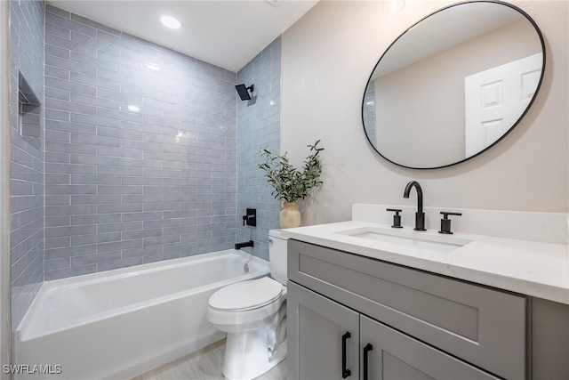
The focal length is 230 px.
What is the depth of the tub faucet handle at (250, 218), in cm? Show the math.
Edge pixels: (249, 208), (249, 226)
Physical size ≈ 19.4 cm
Size in pixels = 226 − 208 = 18 px
Distance from the camera = focal length × physical size / size in pixels = 230 × 19.4 / 18 = 247.9 cm
